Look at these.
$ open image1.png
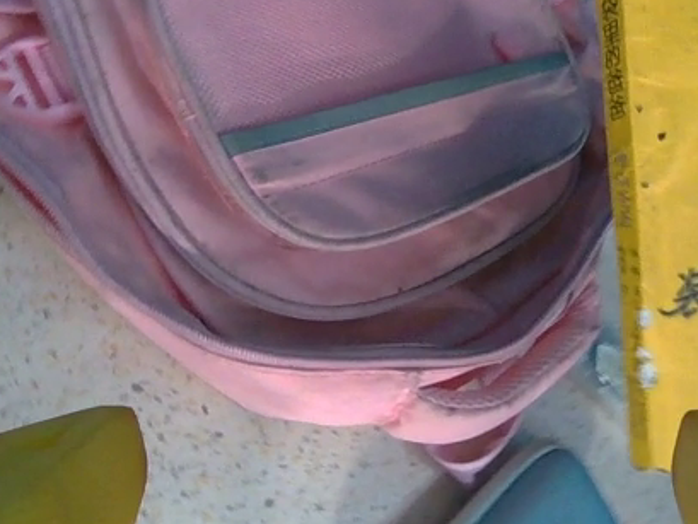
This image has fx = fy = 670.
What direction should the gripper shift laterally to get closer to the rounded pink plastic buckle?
Left.

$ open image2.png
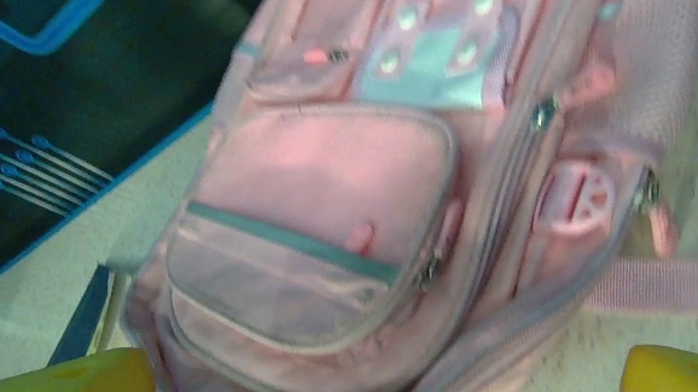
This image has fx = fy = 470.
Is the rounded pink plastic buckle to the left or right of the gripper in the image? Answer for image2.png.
Right.

